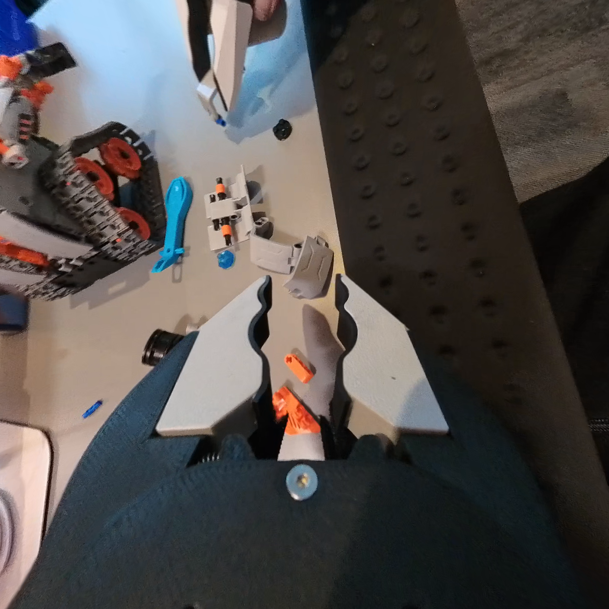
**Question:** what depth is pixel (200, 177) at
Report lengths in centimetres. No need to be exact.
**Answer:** 24 centimetres.

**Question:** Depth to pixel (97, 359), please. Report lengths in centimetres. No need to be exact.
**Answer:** 26 centimetres.

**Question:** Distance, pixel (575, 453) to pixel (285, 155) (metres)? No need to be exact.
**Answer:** 0.26 metres.

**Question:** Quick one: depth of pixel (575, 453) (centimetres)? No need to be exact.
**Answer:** 12 centimetres.

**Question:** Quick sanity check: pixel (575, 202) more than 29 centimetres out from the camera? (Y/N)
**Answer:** N.

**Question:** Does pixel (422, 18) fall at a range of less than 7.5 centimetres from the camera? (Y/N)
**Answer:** N.

